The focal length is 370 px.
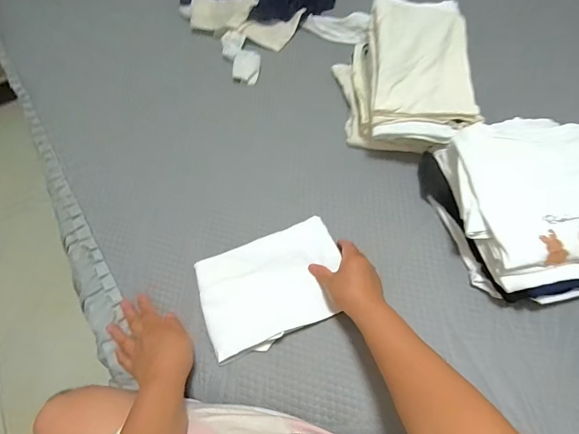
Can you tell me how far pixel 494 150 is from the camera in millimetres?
525

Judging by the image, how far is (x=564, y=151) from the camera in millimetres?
536

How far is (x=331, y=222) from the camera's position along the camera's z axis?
0.621m

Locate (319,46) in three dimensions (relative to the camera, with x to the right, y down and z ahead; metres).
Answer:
(0.066, -0.376, 0.809)

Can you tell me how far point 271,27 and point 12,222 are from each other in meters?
1.056

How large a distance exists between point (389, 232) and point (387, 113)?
19.4cm

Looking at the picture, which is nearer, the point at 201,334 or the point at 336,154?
the point at 201,334

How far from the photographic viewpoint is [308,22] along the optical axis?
33.15 inches

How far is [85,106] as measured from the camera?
2.573 feet

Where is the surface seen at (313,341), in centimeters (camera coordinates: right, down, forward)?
(3.5, 17.9, 52.7)

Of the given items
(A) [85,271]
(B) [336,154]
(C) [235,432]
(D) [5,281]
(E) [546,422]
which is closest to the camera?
(C) [235,432]

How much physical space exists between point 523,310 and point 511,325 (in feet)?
0.097

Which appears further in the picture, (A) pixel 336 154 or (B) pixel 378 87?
(A) pixel 336 154

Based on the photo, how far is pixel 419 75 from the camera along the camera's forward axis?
61.1 centimetres

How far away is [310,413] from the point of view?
494mm

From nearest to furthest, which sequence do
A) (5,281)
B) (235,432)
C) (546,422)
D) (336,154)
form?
(235,432) → (546,422) → (336,154) → (5,281)

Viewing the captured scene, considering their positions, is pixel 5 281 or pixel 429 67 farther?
pixel 5 281

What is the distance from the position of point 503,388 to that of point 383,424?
0.547 ft

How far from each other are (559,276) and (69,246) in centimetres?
73.8

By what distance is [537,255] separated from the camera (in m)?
0.473

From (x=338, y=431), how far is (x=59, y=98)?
0.841 m

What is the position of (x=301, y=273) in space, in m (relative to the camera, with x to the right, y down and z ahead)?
(0.018, 0.085, 0.553)

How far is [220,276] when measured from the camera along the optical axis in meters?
0.545
